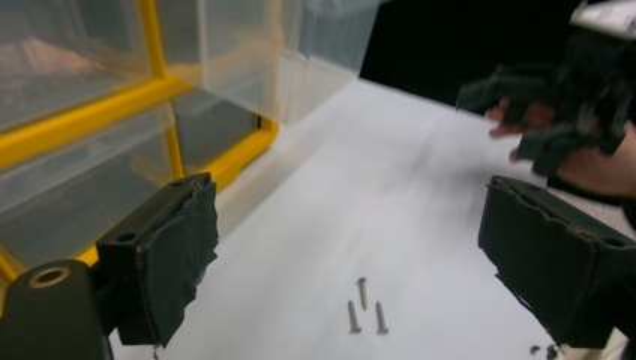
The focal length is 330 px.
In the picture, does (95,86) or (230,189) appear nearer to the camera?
(95,86)

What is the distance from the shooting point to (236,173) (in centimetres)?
32.5

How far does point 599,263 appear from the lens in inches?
2.37

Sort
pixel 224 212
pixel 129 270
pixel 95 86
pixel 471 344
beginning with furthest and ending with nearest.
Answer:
pixel 224 212 → pixel 471 344 → pixel 95 86 → pixel 129 270

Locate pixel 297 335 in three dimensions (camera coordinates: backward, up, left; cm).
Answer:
(-21.7, -10.5, 1.3)

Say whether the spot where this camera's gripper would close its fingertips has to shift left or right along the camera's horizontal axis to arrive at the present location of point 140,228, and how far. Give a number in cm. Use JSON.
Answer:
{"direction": "left", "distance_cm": 4.7}

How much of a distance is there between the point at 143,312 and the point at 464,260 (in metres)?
0.284

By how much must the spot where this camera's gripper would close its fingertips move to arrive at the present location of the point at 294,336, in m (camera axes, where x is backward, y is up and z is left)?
(-0.104, -0.099, 0.025)

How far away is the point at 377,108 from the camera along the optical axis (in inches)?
19.50

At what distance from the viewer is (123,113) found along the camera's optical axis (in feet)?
0.642

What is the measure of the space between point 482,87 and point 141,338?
12.96 inches

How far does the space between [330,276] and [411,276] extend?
6.8 cm

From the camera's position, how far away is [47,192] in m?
0.180

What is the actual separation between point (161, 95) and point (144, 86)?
0.037 ft

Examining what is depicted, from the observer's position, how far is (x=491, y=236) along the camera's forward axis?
0.301 feet

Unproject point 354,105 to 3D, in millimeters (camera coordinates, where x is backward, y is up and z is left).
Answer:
(-494, 112, -58)

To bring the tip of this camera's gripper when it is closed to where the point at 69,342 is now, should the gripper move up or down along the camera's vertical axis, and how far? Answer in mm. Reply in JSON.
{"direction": "down", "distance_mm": 16}

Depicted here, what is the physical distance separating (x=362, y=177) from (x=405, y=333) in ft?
0.565

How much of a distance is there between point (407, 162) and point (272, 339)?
261 mm

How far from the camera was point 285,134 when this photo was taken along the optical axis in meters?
0.407

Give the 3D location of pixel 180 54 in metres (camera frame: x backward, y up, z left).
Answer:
(-0.207, 0.080, 0.087)

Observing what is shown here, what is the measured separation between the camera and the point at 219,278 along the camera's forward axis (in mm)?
241

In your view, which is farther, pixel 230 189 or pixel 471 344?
pixel 230 189

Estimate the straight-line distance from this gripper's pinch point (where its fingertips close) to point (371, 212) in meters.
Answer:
0.213

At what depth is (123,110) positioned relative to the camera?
19.5 cm

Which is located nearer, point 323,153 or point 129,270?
point 129,270

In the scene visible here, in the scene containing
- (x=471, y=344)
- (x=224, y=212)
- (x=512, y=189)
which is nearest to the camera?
(x=512, y=189)
